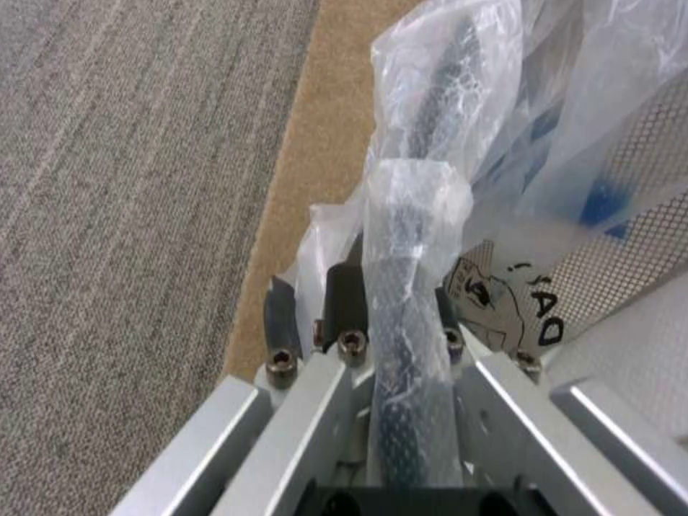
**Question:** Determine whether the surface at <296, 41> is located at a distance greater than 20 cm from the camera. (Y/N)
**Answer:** Y

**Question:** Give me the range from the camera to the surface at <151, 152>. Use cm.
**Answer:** 44.2 cm

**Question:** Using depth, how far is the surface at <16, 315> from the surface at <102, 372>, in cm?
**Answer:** 9.8 cm

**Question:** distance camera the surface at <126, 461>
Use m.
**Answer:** 0.335 m

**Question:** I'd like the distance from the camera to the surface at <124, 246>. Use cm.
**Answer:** 40.0 cm

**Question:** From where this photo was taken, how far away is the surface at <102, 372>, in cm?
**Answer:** 35.5 cm

